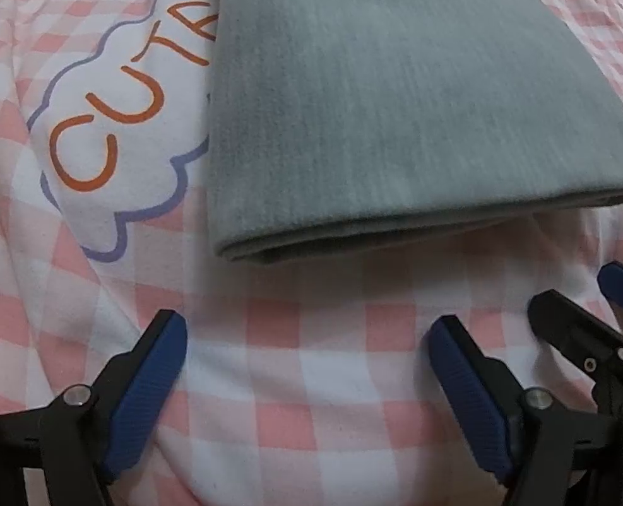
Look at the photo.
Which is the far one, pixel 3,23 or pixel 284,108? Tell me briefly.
That's pixel 3,23.
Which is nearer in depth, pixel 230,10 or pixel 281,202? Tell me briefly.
Closer: pixel 281,202
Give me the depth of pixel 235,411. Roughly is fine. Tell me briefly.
Pixel 235,411 sits about 10 cm away.
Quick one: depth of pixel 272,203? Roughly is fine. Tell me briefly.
Somewhere near 9 cm.
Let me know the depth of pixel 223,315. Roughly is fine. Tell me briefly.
11 cm, roughly.
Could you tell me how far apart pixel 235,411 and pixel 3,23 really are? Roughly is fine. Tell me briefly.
~21 cm
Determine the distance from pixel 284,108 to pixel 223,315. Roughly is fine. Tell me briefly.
I'd say 6 cm.
